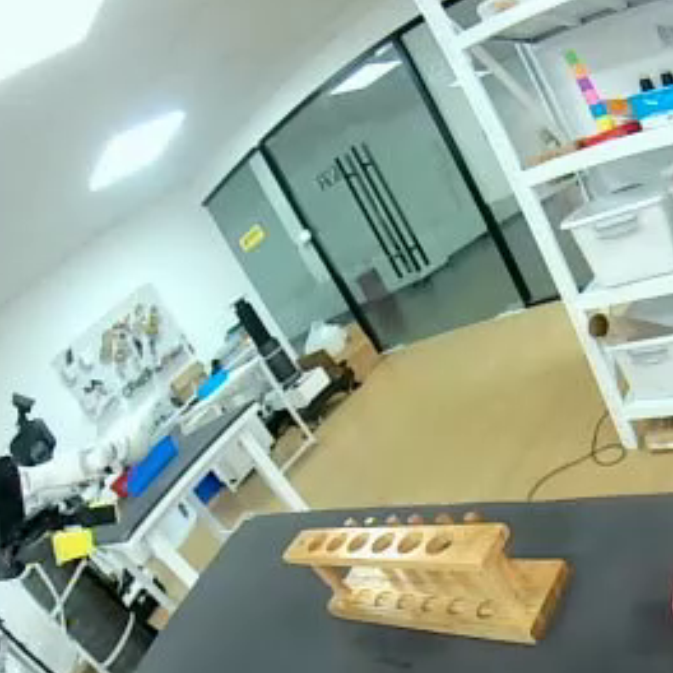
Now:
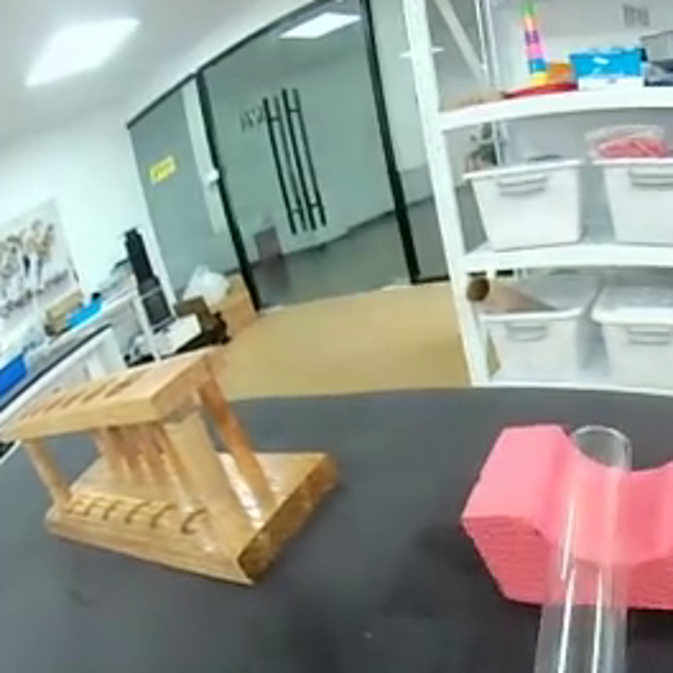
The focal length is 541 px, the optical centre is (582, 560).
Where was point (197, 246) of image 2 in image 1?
[305, 301]
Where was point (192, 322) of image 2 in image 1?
[319, 374]
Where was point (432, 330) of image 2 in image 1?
[556, 351]
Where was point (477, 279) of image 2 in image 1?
[595, 316]
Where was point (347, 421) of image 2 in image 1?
[562, 526]
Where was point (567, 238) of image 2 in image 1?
[667, 268]
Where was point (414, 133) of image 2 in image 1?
[490, 165]
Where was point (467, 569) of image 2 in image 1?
[663, 625]
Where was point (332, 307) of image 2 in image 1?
[453, 339]
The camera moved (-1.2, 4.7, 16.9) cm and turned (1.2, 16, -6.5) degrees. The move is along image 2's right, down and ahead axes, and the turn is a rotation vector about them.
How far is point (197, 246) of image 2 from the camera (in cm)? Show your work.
Match in image 1: (305, 301)
Lens distortion: too large to triangulate
Depth ≈ 304.7 cm
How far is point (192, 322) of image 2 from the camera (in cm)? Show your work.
Match in image 1: (319, 374)
Lens distortion: too large to triangulate
Depth ≈ 269.4 cm
